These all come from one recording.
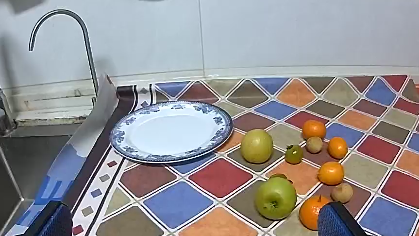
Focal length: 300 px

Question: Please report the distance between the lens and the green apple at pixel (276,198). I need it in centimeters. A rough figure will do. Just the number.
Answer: 32

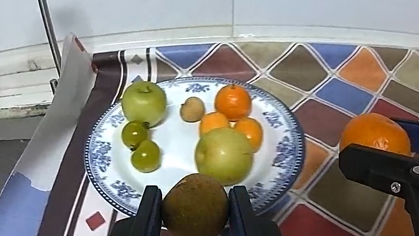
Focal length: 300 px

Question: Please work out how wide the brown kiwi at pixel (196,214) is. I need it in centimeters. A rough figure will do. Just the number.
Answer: 3

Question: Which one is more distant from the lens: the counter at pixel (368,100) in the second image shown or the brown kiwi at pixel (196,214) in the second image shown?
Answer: counter

